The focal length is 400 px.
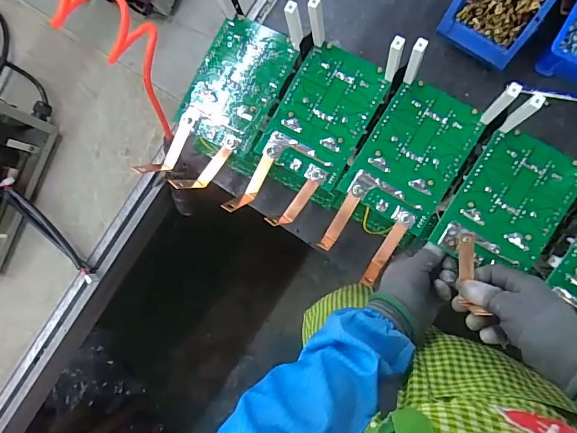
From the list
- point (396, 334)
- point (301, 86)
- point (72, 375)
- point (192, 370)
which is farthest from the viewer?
point (192, 370)

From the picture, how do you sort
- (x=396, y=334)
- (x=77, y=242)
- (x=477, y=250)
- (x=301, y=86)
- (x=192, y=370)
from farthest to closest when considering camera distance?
(x=192, y=370) → (x=77, y=242) → (x=301, y=86) → (x=477, y=250) → (x=396, y=334)

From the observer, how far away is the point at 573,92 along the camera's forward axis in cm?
58.2

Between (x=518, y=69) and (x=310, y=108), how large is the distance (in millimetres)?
326

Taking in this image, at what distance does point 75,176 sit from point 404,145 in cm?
56.0

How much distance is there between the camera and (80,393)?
123.1 cm

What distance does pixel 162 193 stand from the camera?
69.1 cm

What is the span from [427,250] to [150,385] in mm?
1206

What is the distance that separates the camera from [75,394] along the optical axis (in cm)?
121.5

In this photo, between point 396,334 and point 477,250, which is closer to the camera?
point 396,334

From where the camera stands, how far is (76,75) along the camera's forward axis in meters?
0.715

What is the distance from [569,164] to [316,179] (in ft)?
0.942

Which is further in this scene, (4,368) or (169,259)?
(169,259)

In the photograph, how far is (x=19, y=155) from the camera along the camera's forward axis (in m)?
0.680

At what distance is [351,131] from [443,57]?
0.775 feet

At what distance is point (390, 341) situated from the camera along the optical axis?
405 mm

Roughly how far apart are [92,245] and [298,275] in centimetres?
77.0

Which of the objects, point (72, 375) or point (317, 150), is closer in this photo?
point (317, 150)

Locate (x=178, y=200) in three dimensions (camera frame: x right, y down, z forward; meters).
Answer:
(-0.193, -0.028, 0.704)

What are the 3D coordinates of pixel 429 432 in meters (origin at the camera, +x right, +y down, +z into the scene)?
(0.080, 0.122, 0.224)

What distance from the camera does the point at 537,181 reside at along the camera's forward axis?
454 millimetres

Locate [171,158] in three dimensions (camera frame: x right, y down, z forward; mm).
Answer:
(-157, -78, 536)

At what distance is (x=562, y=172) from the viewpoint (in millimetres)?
451
